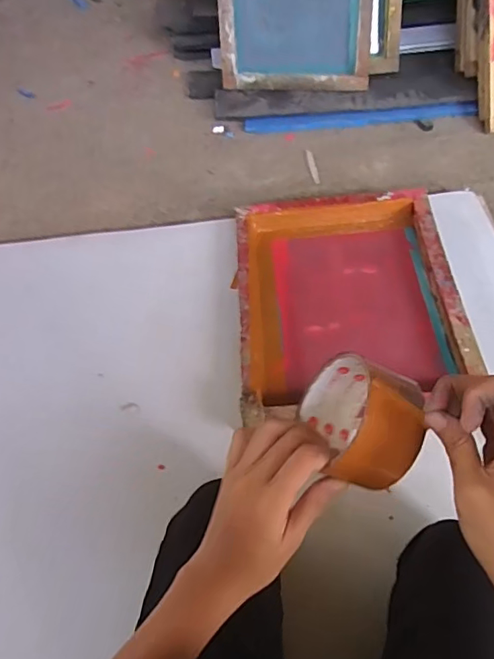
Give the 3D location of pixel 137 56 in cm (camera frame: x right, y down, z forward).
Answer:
(-29.6, -75.6, 146.5)

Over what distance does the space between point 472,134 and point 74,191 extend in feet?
2.989

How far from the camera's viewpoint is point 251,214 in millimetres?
965

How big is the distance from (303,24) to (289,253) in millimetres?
656

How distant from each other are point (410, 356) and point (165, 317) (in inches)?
16.52

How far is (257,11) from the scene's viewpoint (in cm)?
122.3

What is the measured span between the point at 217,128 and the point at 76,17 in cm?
72.0

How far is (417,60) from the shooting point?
1359 millimetres

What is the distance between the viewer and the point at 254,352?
0.839 m

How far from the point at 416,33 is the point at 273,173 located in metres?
0.632

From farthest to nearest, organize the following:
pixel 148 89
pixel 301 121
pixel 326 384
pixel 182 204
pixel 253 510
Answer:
pixel 148 89
pixel 301 121
pixel 182 204
pixel 326 384
pixel 253 510

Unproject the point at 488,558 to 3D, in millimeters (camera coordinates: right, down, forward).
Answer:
(124, 117, 247)

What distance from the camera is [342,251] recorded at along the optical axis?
0.930 metres

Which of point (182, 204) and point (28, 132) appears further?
point (28, 132)

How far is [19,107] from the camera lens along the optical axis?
1382mm

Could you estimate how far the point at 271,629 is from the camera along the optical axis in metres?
0.489

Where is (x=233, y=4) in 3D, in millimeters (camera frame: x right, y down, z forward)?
(-26, -761, 1222)

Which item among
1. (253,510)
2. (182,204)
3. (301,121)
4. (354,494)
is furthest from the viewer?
(301,121)

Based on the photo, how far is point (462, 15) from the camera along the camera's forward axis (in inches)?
47.06

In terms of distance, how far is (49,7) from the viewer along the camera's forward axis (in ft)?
5.429

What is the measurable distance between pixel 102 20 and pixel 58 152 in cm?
61.8

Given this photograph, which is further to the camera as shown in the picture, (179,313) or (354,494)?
(179,313)
